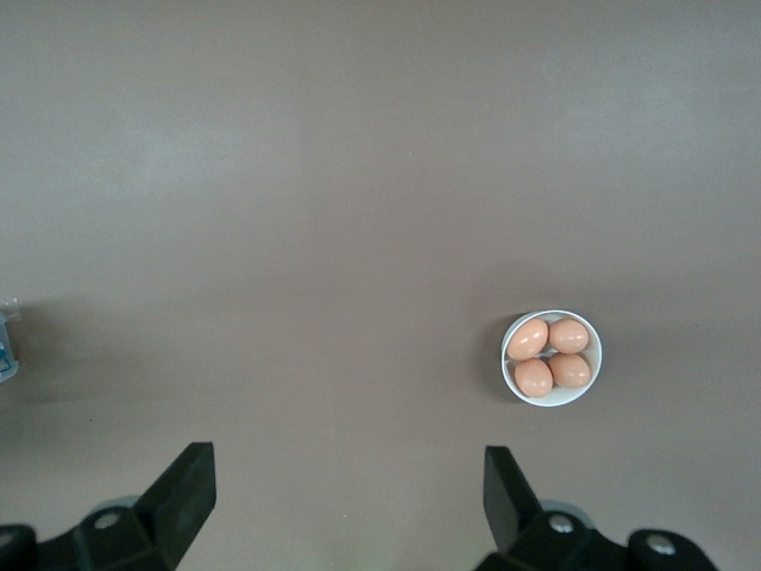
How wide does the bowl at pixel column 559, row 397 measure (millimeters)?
roughly 117 mm
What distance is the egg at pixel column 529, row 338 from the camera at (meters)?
roughly 0.541 m
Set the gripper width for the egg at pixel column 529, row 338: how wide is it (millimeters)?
roughly 36 mm
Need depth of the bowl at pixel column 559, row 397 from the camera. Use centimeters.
roughly 54.8 cm
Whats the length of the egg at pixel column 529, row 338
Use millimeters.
roughly 58 mm
